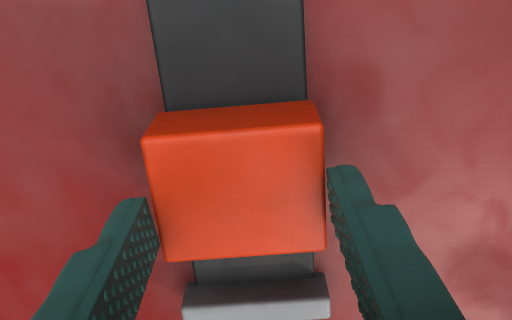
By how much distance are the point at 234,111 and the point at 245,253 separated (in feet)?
0.163

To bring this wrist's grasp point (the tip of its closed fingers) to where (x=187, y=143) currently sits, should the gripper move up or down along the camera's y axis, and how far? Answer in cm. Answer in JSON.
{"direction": "up", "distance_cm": 2.1}

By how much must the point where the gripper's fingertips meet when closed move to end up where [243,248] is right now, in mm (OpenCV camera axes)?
(1, 15, 3)

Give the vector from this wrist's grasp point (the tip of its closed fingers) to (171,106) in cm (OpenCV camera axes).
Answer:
(-2.7, -3.7, 1.8)

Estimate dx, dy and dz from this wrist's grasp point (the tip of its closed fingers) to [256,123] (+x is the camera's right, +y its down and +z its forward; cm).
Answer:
(0.6, -2.8, -1.0)

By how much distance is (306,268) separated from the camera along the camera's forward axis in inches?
7.87

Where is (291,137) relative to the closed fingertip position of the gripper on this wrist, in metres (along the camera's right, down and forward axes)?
(0.016, -0.023, -0.014)

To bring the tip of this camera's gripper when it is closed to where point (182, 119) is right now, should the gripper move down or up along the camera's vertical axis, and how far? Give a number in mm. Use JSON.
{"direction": "up", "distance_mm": 30}

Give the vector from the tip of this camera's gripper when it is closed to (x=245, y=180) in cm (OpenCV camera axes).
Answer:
(0.2, -1.0, -0.8)

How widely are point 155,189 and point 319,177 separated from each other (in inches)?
2.11

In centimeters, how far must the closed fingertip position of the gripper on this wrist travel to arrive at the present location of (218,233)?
1.2

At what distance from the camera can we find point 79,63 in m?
0.167

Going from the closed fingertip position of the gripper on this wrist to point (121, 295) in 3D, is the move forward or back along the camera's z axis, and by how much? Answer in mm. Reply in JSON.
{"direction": "back", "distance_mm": 35}

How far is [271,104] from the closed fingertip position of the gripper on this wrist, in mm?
38

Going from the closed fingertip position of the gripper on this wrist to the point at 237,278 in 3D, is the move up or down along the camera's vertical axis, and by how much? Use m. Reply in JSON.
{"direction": "down", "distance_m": 0.038}

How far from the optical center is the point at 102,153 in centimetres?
18.2

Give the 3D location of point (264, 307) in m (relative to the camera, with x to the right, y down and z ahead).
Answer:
(0.004, 0.063, 0.191)

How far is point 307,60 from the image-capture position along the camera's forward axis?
166mm

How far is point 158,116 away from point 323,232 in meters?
0.071

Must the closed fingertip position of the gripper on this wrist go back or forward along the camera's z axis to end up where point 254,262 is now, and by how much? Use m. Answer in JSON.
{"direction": "forward", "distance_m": 0.047}
